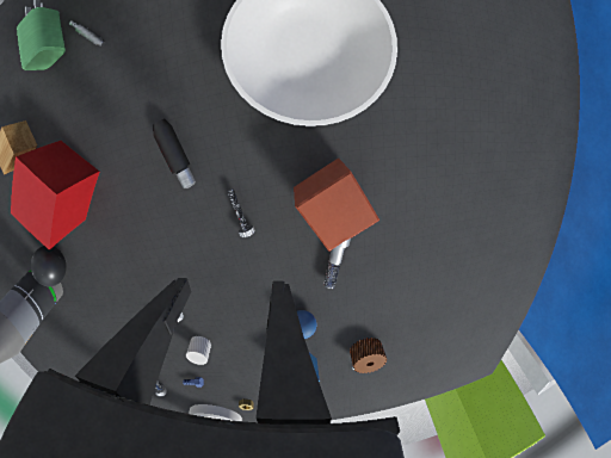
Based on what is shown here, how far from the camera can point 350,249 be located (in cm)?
21.5

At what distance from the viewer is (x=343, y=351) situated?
0.912 ft

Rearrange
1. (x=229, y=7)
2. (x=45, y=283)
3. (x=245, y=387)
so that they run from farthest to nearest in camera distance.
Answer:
(x=245, y=387) > (x=45, y=283) > (x=229, y=7)

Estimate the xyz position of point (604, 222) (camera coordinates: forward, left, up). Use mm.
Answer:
(223, -468, 10)

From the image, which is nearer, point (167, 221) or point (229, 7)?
point (229, 7)

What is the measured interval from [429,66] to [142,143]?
8.48 inches

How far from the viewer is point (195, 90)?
15.1 cm

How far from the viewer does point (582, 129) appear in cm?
23.5

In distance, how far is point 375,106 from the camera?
0.540 ft

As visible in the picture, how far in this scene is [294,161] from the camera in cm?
17.9

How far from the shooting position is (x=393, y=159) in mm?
182

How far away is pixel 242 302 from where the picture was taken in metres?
0.234

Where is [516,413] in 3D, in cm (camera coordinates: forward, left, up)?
(65.2, -86.6, -75.8)

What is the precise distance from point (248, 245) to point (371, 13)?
187 millimetres

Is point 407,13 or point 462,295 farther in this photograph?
point 462,295

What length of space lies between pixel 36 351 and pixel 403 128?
691mm

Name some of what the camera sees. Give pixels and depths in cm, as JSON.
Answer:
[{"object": "cap", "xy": [198, 350], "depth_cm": 23.8}, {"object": "ball", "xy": [307, 322], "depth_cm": 22.2}, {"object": "cube", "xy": [51, 191], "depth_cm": 11.8}, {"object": "bolt", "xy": [245, 227], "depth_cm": 19.1}, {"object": "bowl", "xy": [309, 56], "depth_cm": 14.4}, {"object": "block", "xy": [334, 204], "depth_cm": 15.5}]

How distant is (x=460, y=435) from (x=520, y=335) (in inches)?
38.31
